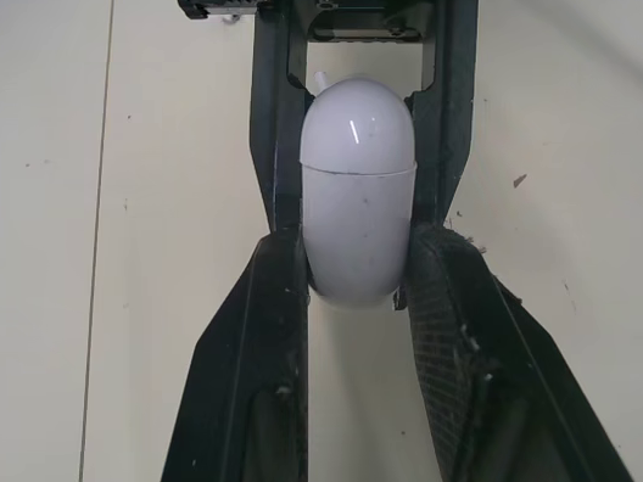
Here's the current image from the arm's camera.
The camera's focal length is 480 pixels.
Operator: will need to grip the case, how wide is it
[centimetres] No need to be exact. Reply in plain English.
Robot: Approximately 2 centimeters.
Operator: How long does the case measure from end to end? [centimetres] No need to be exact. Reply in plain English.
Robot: Roughly 4 centimeters.
